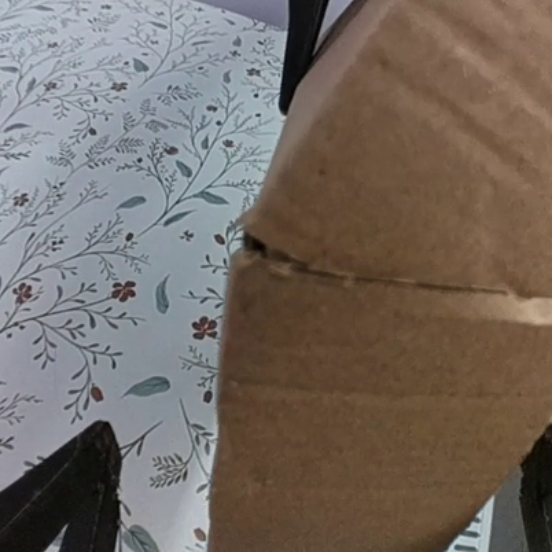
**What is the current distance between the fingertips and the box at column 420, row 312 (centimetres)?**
6.0 centimetres.

